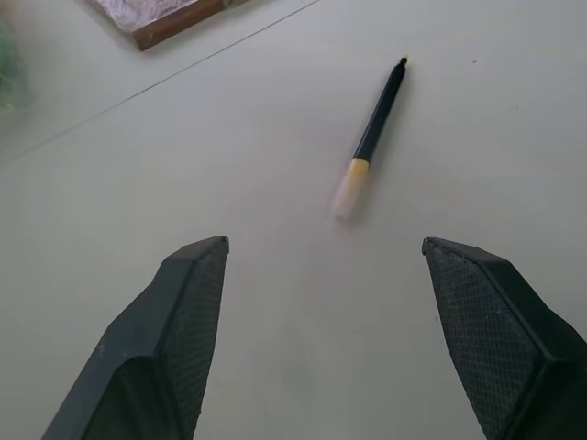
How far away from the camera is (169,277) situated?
7.1cm

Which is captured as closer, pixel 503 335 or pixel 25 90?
pixel 503 335

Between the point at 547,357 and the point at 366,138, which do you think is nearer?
the point at 547,357

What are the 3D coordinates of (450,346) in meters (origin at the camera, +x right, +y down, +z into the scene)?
(0.038, 0.031, 0.087)

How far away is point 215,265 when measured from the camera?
0.299 feet

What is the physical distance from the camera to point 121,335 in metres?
0.061

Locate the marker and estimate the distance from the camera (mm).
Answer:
[371, 145], 214 mm

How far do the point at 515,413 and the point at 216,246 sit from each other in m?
0.071

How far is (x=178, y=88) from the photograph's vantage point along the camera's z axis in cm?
27.9

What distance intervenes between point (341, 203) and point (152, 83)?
0.189 metres

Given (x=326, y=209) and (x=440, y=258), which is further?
(x=326, y=209)

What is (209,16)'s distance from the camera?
1.048 feet

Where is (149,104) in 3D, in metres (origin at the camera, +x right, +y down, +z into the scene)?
(-0.109, -0.088, 0.273)

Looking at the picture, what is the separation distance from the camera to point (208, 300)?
0.271 ft

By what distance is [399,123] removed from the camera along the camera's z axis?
0.755 feet

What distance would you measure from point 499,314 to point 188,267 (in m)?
0.061

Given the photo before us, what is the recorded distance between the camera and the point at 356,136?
228 millimetres
